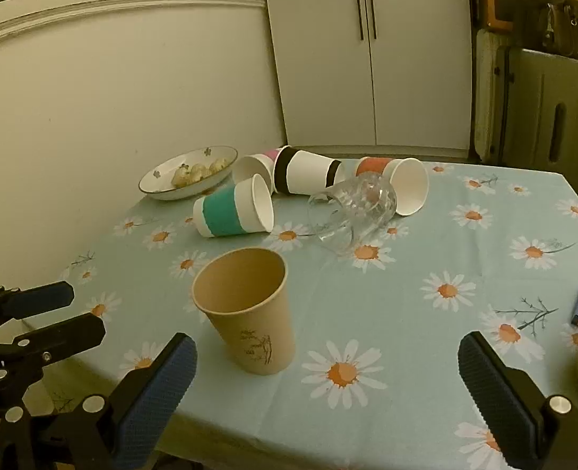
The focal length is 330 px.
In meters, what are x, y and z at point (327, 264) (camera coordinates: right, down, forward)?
(0.041, 0.032, 0.352)

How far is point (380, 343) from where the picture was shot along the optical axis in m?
0.25

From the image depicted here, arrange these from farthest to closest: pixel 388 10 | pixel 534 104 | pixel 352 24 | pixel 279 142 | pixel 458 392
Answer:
pixel 279 142, pixel 352 24, pixel 388 10, pixel 534 104, pixel 458 392

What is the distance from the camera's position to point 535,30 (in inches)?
27.05

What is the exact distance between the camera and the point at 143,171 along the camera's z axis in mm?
930

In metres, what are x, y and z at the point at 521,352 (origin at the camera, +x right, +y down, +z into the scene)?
(0.190, 0.097, 0.206)

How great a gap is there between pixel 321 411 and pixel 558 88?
47.13 inches

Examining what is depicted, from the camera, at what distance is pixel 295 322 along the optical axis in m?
0.29

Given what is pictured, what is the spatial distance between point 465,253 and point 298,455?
10.60 inches

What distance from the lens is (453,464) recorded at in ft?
0.50

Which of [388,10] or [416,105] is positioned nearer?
[388,10]

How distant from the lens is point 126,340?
0.30 meters

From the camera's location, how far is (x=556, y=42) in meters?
0.66

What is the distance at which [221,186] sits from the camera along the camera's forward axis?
0.58 metres

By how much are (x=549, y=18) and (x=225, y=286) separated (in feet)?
4.05

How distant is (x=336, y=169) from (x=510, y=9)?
1157mm

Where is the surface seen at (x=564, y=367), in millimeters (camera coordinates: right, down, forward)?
(223, 108, 179)

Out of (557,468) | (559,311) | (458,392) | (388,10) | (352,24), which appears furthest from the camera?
(352,24)

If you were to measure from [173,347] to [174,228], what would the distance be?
1.351 ft

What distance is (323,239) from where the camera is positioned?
1.282ft

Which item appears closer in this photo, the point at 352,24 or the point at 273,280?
the point at 273,280

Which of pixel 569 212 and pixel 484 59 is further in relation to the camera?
pixel 484 59

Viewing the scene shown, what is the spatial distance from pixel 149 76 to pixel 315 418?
1.04 m
